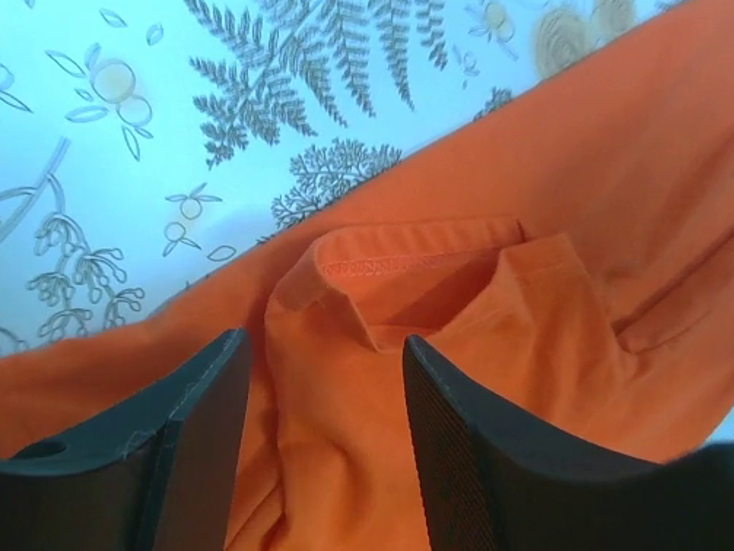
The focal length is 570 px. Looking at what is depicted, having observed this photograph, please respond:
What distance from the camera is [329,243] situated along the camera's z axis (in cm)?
18.4

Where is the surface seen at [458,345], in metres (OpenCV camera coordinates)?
(0.035, 0.027, 0.221)

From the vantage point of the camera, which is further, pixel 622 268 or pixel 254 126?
pixel 622 268

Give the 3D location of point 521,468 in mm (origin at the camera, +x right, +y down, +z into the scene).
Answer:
(17, 22, 66)

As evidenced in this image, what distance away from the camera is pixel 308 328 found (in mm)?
182

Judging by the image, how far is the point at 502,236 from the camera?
23.8 centimetres

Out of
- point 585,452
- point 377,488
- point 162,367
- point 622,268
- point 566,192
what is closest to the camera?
point 585,452

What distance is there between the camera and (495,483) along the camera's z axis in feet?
0.223

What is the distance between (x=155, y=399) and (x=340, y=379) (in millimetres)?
97

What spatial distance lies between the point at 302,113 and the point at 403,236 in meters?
0.056

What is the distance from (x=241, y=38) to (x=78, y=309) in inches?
3.91

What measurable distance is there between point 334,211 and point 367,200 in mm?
13

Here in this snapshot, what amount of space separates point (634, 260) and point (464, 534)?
23.6cm

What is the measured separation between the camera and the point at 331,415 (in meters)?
0.183

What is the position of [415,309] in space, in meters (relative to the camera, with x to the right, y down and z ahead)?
(0.018, 0.012, 0.214)

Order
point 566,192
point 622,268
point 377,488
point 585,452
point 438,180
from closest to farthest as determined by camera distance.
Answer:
point 585,452
point 377,488
point 438,180
point 566,192
point 622,268

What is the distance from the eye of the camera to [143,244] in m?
0.171

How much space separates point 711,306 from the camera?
1.007 ft

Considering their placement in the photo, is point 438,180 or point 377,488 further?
point 438,180

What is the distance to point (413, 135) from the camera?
0.221 m

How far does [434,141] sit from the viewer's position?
22.5cm

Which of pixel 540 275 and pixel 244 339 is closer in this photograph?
pixel 244 339

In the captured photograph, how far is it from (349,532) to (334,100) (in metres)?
0.154
